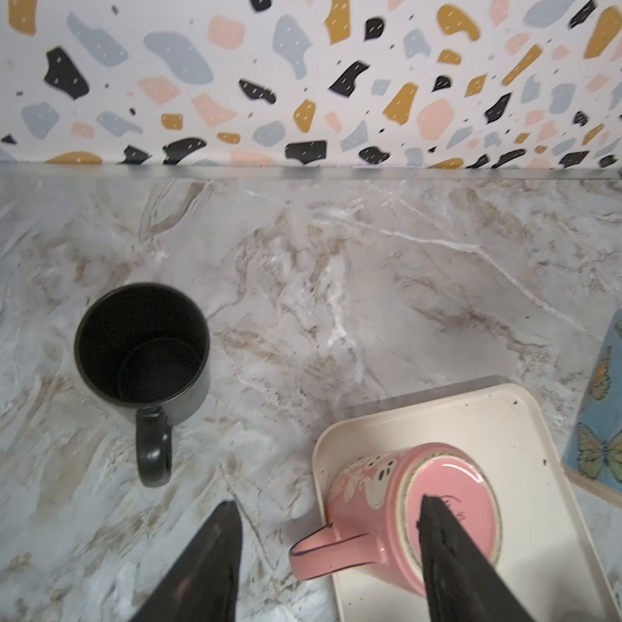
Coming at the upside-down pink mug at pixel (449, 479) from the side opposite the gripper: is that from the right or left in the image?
right

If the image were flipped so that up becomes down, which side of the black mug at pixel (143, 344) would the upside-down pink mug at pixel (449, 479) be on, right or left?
right

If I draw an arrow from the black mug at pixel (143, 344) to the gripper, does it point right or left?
right

